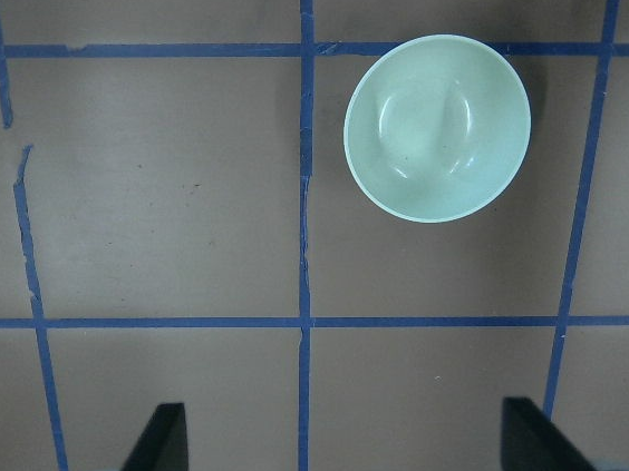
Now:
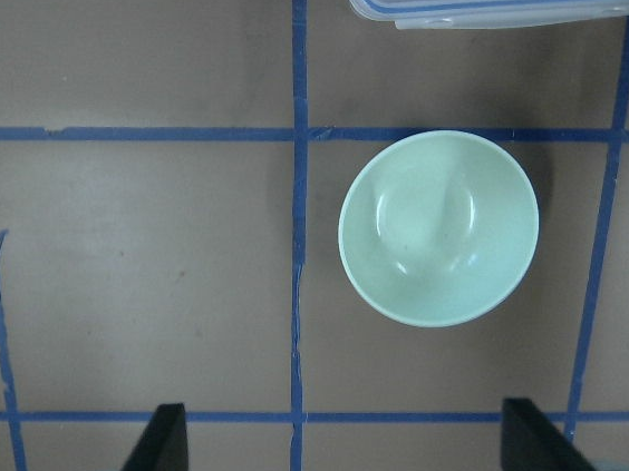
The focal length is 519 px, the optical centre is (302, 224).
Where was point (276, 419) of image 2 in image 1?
[285, 324]
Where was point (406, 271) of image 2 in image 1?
[408, 177]
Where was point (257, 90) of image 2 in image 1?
[266, 6]
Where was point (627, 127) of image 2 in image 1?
[615, 41]
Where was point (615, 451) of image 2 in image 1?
[601, 355]
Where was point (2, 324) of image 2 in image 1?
[30, 236]
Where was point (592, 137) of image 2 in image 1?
[583, 50]
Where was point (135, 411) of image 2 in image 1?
[154, 317]
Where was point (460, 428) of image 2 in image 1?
[456, 333]
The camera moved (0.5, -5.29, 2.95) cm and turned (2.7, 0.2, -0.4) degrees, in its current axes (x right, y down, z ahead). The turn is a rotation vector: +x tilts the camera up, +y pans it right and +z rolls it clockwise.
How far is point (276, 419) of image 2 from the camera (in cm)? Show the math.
Same point in image 1: (285, 324)
Lens distortion: small
Corrected for the turn = (285, 324) rotated by (-2.7, -0.2, 0.4) degrees = (282, 350)
Disparity in y = 350 − 419 = -69 px
Pixels from centre = 350 − 224 = 126 px
Depth = (focal length × move down − pixels from centre × move ahead) ÷ disparity = (519 × (-5.29) − 126 × 2.95) ÷ (-69) = (-2745.51 − 371.7) ÷ (-69) = -3117.21 ÷ (-69) = 45.2 cm
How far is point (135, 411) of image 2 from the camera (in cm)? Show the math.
Same point in image 1: (154, 317)
Lens distortion: small
Corrected for the turn = (154, 317) rotated by (-2.7, -0.2, 0.4) degrees = (150, 342)
Disparity in y = 342 − 411 = -69 px
Pixels from centre = 342 − 224 = 118 px
Depth = (focal length × move down − pixels from centre × move ahead) ÷ disparity = (519 × (-5.29) − 118 × 2.95) ÷ (-69) = (-2745.51 − 348.1) ÷ (-69) = -3093.61 ÷ (-69) = 44.8 cm
